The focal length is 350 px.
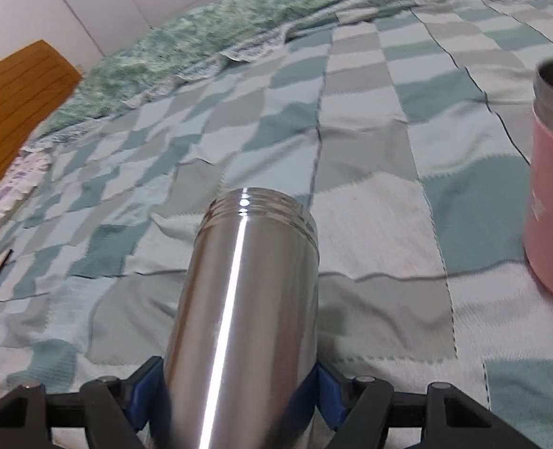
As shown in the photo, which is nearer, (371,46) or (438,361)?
(438,361)

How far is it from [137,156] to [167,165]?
0.155m

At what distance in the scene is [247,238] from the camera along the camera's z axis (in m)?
0.129

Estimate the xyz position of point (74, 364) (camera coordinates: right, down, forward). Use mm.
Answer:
(-166, 111, 239)

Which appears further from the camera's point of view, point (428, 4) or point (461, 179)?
point (428, 4)

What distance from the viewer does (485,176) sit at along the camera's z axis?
0.770 ft

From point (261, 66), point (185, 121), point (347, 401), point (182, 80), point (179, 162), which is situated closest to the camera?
point (347, 401)

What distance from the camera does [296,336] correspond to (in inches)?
4.40

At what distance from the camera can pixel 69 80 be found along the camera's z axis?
1.645 meters

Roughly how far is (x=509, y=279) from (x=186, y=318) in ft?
0.574

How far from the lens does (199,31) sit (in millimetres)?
970

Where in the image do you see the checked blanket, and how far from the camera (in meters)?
(378, 232), 0.236 meters

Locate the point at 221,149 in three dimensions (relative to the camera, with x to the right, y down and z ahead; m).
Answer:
(-0.069, -0.098, 0.447)

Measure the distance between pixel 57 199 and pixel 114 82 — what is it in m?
0.586

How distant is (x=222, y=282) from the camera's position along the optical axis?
0.389 ft

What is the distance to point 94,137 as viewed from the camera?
827 millimetres

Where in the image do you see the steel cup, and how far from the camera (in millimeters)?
(246,317), 109 millimeters

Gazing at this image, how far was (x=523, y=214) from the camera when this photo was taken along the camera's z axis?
0.645 ft

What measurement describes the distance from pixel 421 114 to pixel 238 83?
0.426m
